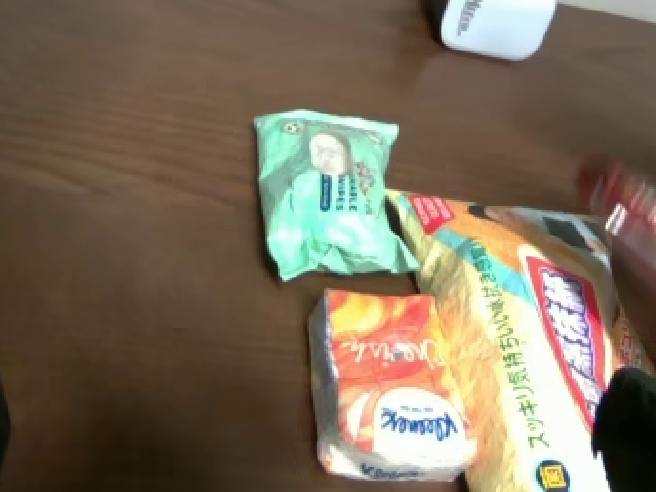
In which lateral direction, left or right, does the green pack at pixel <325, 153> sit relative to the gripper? right
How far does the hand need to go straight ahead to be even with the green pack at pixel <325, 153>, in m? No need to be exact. about 0.22 m
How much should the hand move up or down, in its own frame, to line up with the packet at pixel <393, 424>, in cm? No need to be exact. 11 cm down
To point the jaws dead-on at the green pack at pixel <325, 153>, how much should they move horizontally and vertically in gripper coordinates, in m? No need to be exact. 0.01 m right, 0.05 m down
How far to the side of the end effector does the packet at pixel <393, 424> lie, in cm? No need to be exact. 4 cm right
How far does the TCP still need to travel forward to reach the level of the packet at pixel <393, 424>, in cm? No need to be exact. about 9 cm
